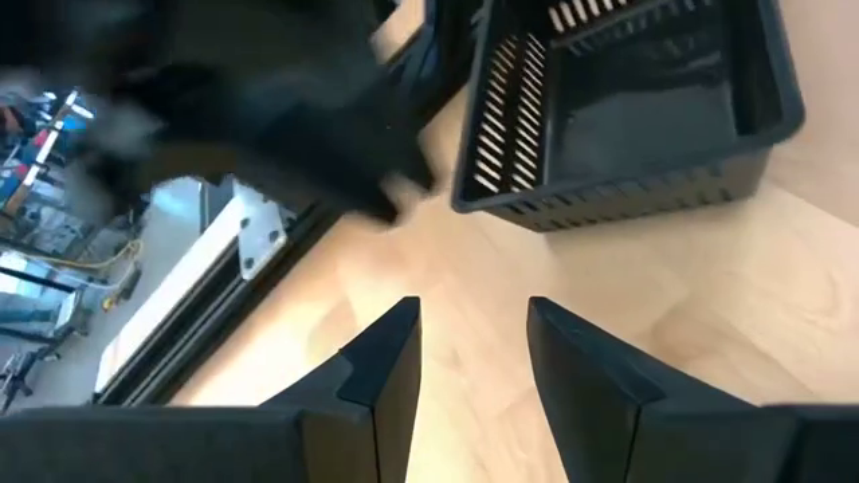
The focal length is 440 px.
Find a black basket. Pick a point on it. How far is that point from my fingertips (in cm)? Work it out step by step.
Where the fingertips would meet: at (473, 321), depth ≈ 11.0 cm
Black basket: at (634, 108), depth ≈ 20.4 cm
Forward = object depth − fingertip depth = 20.4 − 11.0 = 9.4 cm
Right of the fingertips ≈ 8.5 cm
Down from the fingertips ≈ -8.4 cm
Total distance = √(forward² + right² + down²) = √(9.4² + 8.5² + (-8.4)²) = 15.2 cm
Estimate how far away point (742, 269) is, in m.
0.148
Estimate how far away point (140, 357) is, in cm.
39.7
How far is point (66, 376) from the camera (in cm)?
339.9
